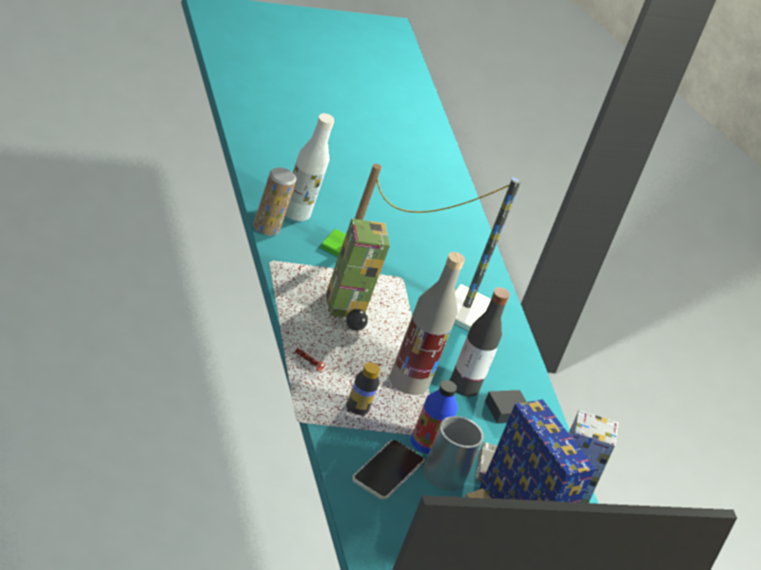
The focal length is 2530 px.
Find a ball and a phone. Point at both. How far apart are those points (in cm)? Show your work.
Ball: at (357, 319), depth ≈ 472.2 cm
Phone: at (388, 469), depth ≈ 446.2 cm
Offset in the image plane ≈ 26.8 cm
Depth offset = 472.2 - 446.2 = 26.0 cm
Total distance = sqrt(offset in the image plane^2 + depth offset^2) = sqrt(26.8^2 + 26.0^2) = 37.3 cm
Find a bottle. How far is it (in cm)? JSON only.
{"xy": [434, 416], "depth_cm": 448.4}
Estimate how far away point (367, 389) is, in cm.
452.6
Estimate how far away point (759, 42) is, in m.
7.246
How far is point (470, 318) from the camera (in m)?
4.856
